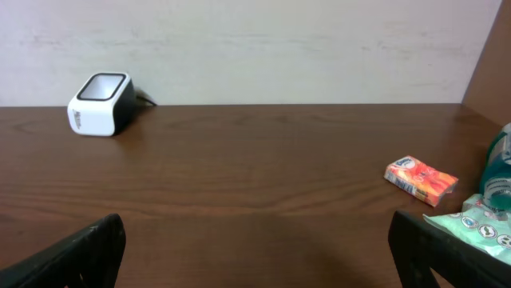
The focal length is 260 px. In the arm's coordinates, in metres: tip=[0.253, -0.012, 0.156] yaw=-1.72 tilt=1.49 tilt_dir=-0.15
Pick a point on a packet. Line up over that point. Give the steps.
Packet: pixel (416, 177)
Going straight down, the gripper lands: below the picture
Error right in the picture: about 0.220 m
Error up in the picture: about 0.220 m
Picture right, in the arm's axes = (cos(yaw), sin(yaw)) = (cos(-1.72), sin(-1.72)) = (-0.149, -0.989)
Picture up, in the arm's axes = (-sin(yaw), cos(yaw)) = (0.989, -0.149)
Move = error right * picture right + error up * picture up = 0.220 * (-0.149, -0.989) + 0.220 * (0.989, -0.149) = (0.185, -0.250) m
Target = tip + move = (0.253, -0.012) + (0.185, -0.250) = (0.438, -0.262) m
Length of the move = sqrt(0.185^2 + (-0.250)^2) = 0.311 m
Lined up to begin with (within 0.02 m)? 0.311 >= 0.02, so no
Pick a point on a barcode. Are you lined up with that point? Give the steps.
Barcode: pixel (402, 183)
Going straight down, the gripper lands: below the picture
Error right in the picture: about 0.204 m
Error up in the picture: about 0.221 m
Picture right, in the arm's axes = (cos(yaw), sin(yaw)) = (cos(-1.72), sin(-1.72)) = (-0.149, -0.989)
Picture up, in the arm's axes = (-sin(yaw), cos(yaw)) = (0.989, -0.149)
Move = error right * picture right + error up * picture up = 0.204 * (-0.149, -0.989) + 0.221 * (0.989, -0.149) = (0.188, -0.235) m
Target = tip + move = (0.253, -0.012) + (0.188, -0.235) = (0.441, -0.247) m
Length of the move = sqrt(0.188^2 + (-0.235)^2) = 0.301 m
Lined up (within 0.02 m)? 0.301 >= 0.02, so no
